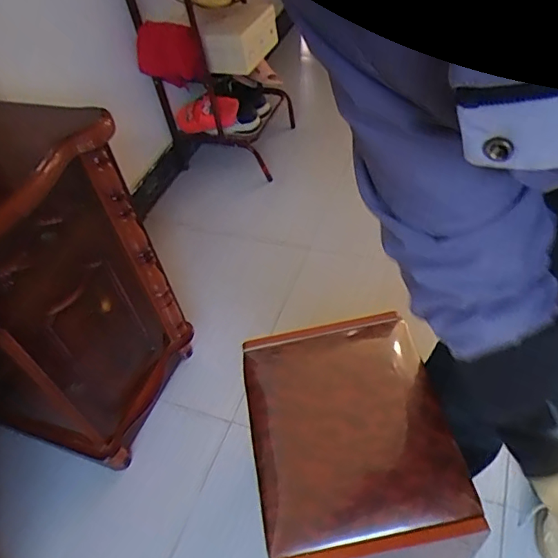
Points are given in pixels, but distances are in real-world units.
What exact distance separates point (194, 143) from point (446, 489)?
1588 millimetres

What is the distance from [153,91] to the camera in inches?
64.01

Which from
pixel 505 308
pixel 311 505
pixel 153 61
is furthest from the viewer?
pixel 153 61

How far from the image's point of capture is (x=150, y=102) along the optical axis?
63.71 inches

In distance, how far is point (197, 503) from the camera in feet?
3.495

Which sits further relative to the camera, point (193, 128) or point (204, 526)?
point (193, 128)

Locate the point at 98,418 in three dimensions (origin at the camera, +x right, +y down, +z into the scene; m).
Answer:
(-0.362, 0.281, 1.008)

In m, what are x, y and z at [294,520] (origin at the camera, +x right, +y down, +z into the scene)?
(0.021, 0.319, 0.664)

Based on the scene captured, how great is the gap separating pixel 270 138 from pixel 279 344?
1228mm

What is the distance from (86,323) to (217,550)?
51.7 centimetres

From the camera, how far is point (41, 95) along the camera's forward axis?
1064mm

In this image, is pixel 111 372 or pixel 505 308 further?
pixel 111 372

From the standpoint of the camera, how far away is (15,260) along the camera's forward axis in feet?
2.375

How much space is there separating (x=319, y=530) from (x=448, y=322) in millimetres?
396

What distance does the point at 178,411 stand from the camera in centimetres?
121.5

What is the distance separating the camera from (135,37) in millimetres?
1511

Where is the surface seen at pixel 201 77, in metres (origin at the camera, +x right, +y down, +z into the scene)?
(-0.239, -0.622, 1.546)

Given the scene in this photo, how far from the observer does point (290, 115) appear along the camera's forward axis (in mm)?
1969

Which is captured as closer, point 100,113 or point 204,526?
point 100,113

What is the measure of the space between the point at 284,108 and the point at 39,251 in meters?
1.375

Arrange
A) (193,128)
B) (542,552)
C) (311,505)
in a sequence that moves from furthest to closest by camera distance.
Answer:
(193,128), (542,552), (311,505)

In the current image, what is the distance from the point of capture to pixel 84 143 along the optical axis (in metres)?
0.789

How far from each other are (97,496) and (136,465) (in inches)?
3.88
